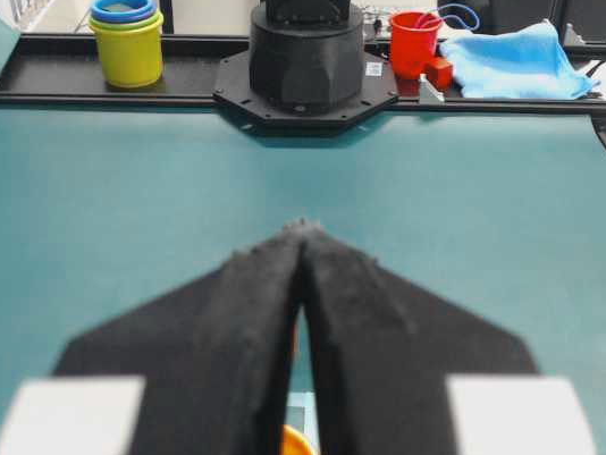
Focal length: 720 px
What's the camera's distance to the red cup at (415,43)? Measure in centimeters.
I'd estimate 91.8 cm.
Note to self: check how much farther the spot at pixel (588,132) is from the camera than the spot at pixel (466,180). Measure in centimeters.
Roughly 11.1 cm.
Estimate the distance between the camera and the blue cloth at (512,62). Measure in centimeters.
Roughly 98.7 cm.
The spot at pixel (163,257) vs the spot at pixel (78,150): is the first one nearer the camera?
yep
